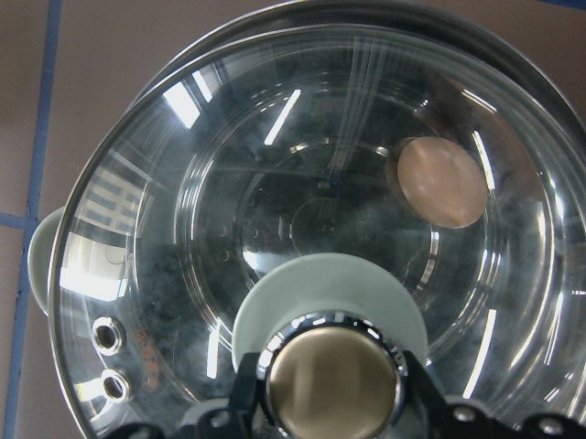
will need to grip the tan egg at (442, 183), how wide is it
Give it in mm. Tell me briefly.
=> The tan egg at (442, 183) is roughly 58 mm across.
